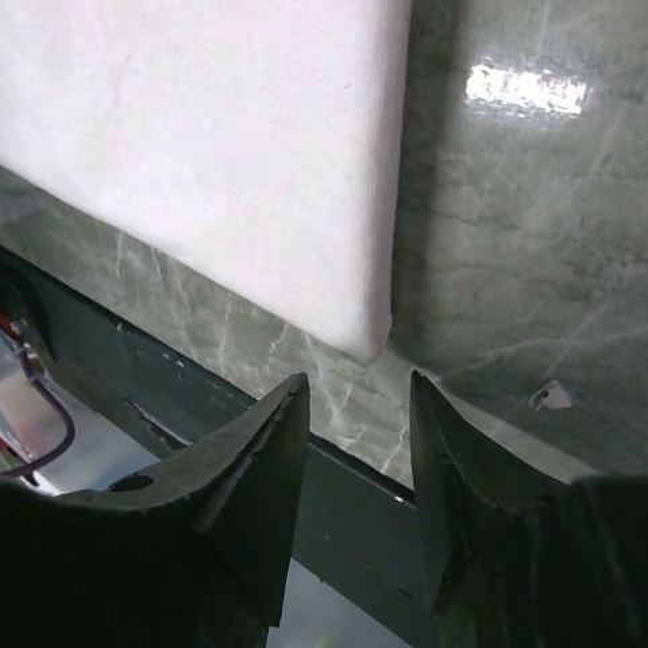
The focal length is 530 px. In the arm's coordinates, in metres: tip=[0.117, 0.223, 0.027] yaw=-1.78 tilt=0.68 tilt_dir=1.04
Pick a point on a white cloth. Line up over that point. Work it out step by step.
White cloth: pixel (226, 131)
Going straight down, the gripper lands at: (394, 354)
Gap right in the image ≈ -0.043 m
Gap up in the image ≈ 0.062 m
Image right, in the arm's axes = (cos(yaw), sin(yaw)) = (cos(-1.78), sin(-1.78)) = (-0.208, -0.978)
Image up, in the arm's axes = (-sin(yaw), cos(yaw)) = (0.978, -0.208)
Move = gap right · image right + gap up · image up = -0.043 · (-0.208, -0.978) + 0.062 · (0.978, -0.208) = (0.070, 0.029) m
New position = tip + move = (0.117, 0.223) + (0.070, 0.029) = (0.187, 0.252) m
Length of the move = √(0.070² + 0.029²) = 0.076 m
Already lined up (within 0.02 m)? 0.076 ≥ 0.02, so no
